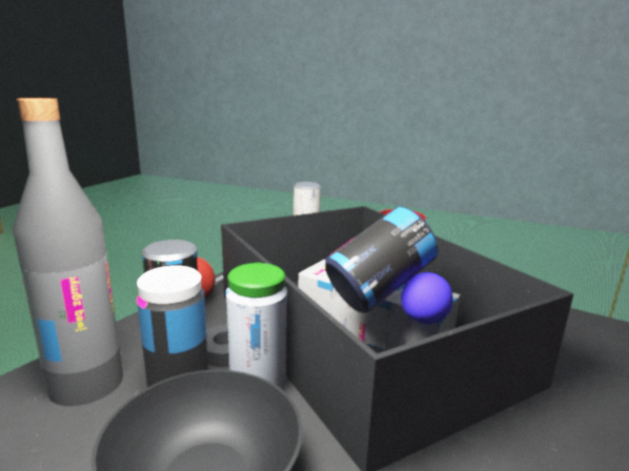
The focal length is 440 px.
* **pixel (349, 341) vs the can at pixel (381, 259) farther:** can at pixel (381, 259)
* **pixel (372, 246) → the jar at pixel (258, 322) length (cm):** 14
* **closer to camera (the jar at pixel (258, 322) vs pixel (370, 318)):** jar at pixel (258, 322)
